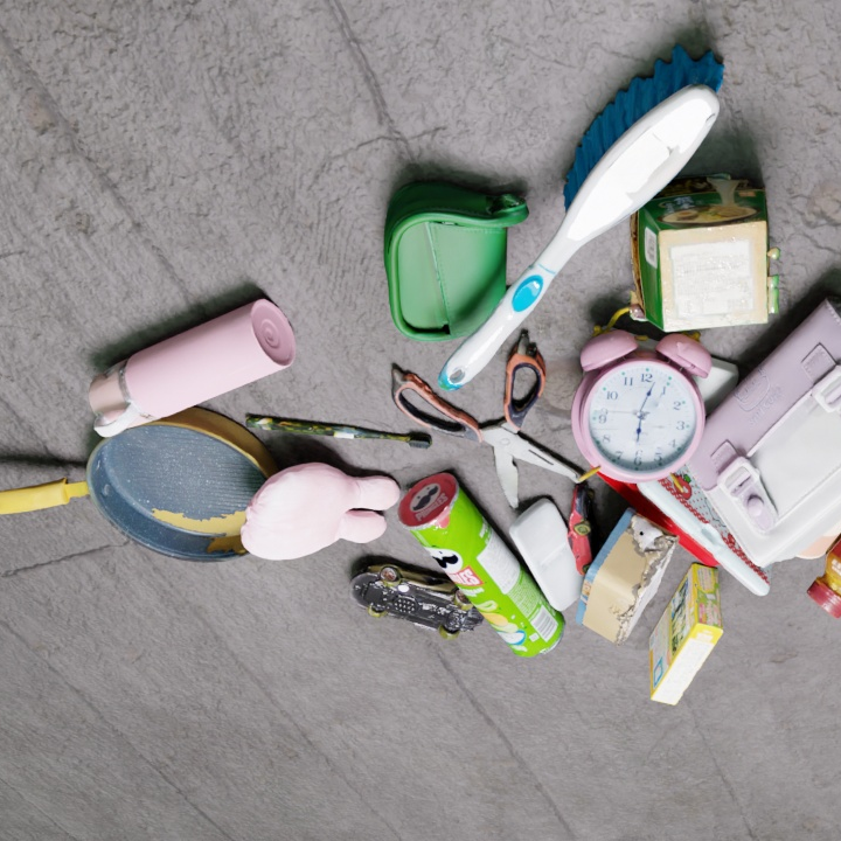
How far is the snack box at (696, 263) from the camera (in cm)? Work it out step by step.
Edges: (705, 175), (705, 329)
Actual size parallel to the image plane ≈ 11.9 cm
Size in pixels = 329 - 175 = 154 px
Focal length ≈ 1070 px
Depth = focal length * actual size / size in pixels = 1070 * 11.9 / 154 = 82.7 cm
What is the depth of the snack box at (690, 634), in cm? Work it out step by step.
Edges: (718, 574), (650, 696)
Actual size parallel to the image plane ≈ 15.2 cm
Size in pixels = sqrt((718 - 650)^2 + (696 - 574)^2) = 140 px
Depth = focal length * actual size / size in pixels = 1070 * 15.2 / 140 = 116.2 cm
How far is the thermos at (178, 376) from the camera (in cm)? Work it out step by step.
Edges: (92, 411), (291, 325)
Actual size parallel to the image plane ≈ 19.8 cm
Size in pixels = sqrt((291 - 92)^2 + (411 - 325)^2) = 217 px
Depth = focal length * actual size / size in pixels = 1070 * 19.8 / 217 = 97.6 cm
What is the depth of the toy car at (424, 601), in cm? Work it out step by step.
Edges: (352, 578), (482, 619)
Actual size parallel to the image plane ≈ 15.2 cm
Size in pixels = sqrt((482 - 352)^2 + (619 - 578)^2) = 136 px
Depth = focal length * actual size / size in pixels = 1070 * 15.2 / 136 = 119.6 cm
